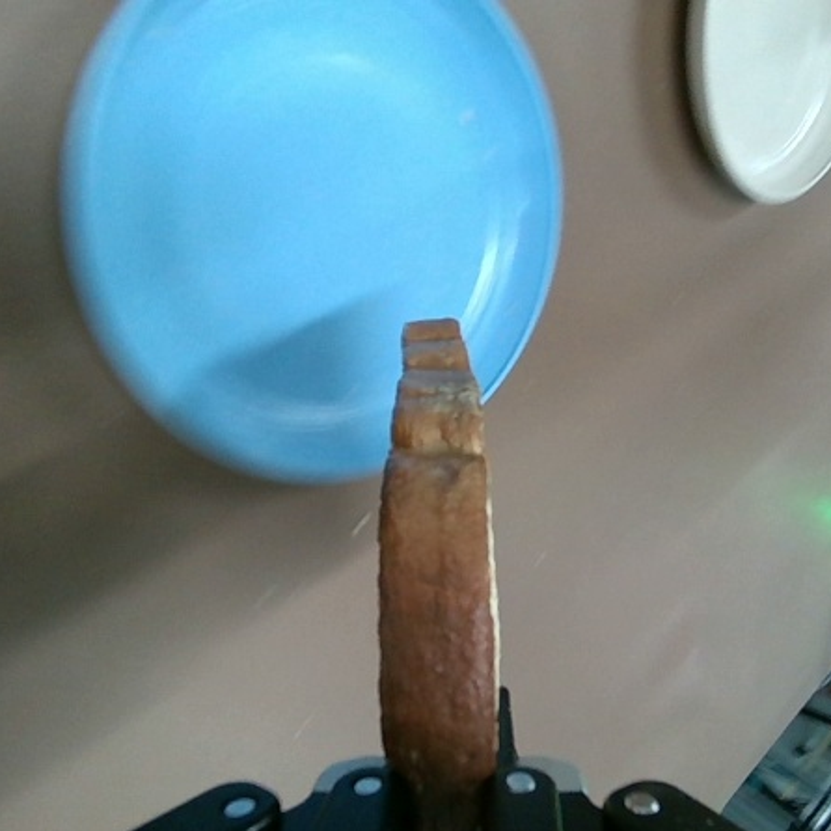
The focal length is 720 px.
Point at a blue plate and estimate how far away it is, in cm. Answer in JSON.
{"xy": [302, 176], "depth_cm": 27.0}
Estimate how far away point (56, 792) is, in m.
0.290
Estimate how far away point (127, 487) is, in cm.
27.0
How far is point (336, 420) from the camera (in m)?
0.308
